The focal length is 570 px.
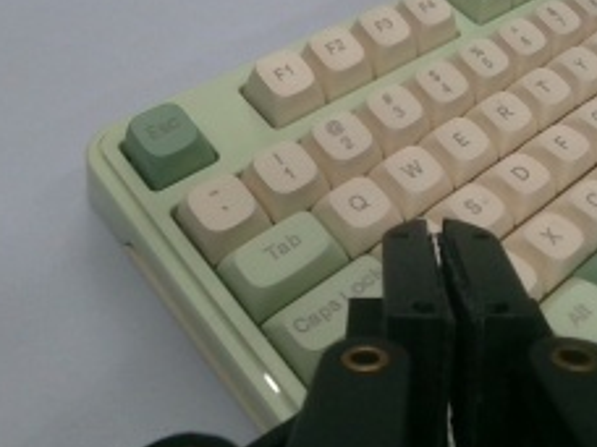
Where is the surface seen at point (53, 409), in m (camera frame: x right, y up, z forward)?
(-0.060, -0.047, 0.150)

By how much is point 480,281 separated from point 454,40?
0.437 feet

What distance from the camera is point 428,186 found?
0.489 ft

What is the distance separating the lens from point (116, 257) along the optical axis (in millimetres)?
176

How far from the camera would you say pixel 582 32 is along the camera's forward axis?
0.187m

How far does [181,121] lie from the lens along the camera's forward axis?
0.154 meters

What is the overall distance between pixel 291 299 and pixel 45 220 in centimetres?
9.2

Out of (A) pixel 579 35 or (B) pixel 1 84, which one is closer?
(A) pixel 579 35

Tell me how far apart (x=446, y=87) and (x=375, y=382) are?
0.123 metres

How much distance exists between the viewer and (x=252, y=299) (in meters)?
0.133

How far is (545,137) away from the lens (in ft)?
0.522

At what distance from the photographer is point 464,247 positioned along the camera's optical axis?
88 millimetres

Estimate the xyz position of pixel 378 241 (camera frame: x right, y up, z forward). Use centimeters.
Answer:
(2.1, -0.5, 14.5)

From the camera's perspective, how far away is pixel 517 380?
2.67 inches

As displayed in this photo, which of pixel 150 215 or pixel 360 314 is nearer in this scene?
pixel 360 314

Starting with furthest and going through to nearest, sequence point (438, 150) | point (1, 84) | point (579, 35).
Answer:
point (1, 84)
point (579, 35)
point (438, 150)

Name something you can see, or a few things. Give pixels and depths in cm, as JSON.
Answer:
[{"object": "keys", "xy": [553, 118], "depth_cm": 16.8}]

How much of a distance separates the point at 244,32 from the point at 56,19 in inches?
2.99
